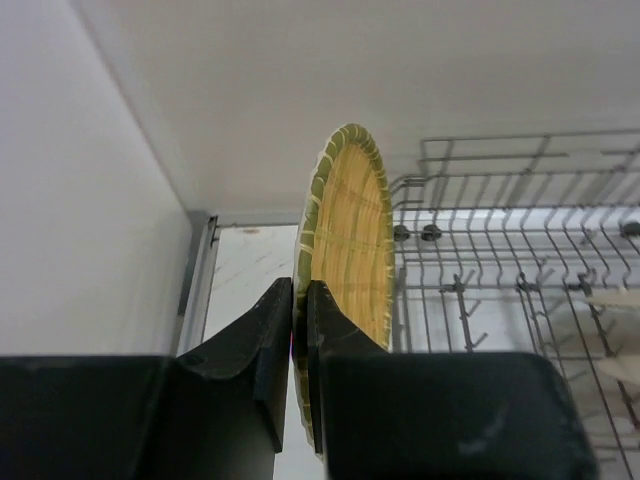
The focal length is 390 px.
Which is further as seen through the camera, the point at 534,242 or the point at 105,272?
the point at 534,242

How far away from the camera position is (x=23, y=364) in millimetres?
34

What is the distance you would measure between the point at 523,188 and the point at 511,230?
91 millimetres

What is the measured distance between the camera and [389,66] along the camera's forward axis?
0.484 meters

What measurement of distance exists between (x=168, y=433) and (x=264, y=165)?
2.060 ft

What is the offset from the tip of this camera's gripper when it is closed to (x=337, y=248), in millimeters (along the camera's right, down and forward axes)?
(14, -15, 51)

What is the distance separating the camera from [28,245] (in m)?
0.368

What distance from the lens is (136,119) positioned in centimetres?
56.6

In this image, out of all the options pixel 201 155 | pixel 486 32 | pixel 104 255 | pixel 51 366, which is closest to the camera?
pixel 51 366

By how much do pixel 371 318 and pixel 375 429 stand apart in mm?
204

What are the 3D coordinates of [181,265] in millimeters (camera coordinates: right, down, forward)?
(-263, 37, 732)

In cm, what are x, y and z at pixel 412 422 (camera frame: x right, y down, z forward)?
(0.7, 1.4, 3.1)

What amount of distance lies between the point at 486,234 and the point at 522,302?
0.124m

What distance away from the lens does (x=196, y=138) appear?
59.3cm

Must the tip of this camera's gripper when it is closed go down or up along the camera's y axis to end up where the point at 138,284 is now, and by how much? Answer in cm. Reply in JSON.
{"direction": "down", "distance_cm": 4.2}

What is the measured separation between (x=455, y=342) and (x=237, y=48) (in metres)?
0.500

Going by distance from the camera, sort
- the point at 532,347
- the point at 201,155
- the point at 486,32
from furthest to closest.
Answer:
the point at 201,155, the point at 532,347, the point at 486,32

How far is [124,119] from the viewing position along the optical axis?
53.8 centimetres

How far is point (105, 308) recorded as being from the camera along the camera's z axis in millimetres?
493

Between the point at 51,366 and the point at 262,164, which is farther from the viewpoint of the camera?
the point at 262,164

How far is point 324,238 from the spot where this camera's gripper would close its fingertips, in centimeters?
4.0

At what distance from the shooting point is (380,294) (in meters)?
0.239

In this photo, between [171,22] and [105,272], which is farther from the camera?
[105,272]

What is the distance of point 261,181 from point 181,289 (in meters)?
0.252

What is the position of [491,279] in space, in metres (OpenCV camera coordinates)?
(0.269, 0.054, 0.618)

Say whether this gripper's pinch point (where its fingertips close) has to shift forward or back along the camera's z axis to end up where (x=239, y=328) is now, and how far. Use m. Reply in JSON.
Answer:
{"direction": "back", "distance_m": 0.055}

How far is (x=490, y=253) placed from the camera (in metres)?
0.635
